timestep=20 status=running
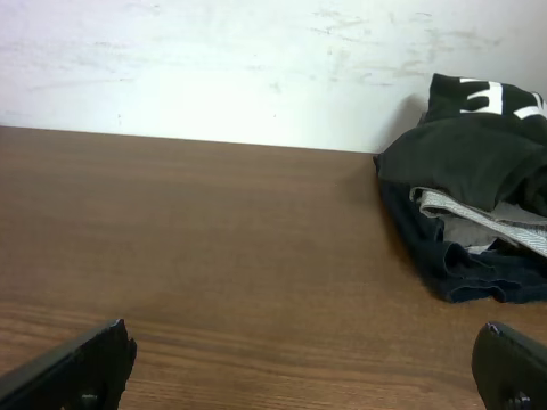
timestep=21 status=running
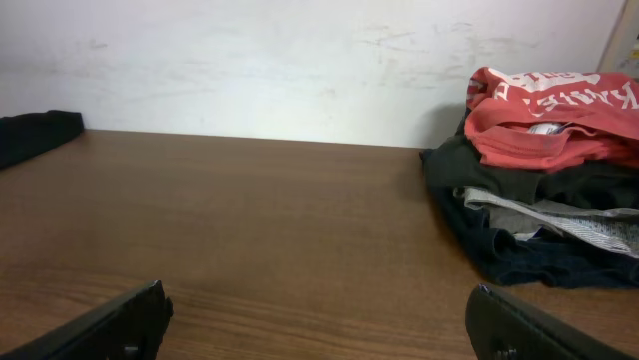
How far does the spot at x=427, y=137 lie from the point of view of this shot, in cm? About 60.0 centimeters.
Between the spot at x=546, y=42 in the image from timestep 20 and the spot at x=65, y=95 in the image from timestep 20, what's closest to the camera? The spot at x=546, y=42 in the image from timestep 20.
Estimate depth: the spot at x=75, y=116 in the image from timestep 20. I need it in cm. About 66.0 centimeters.
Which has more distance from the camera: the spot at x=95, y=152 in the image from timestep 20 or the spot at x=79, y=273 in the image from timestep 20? The spot at x=95, y=152 in the image from timestep 20.
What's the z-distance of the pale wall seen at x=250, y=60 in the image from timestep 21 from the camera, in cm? About 58.2 centimeters.
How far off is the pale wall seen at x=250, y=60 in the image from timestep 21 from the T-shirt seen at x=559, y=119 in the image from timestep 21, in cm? About 47.3 centimeters.
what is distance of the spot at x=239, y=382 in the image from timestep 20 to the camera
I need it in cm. About 26.6 centimeters.
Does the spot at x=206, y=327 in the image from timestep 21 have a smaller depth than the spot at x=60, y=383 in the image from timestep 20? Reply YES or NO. NO.
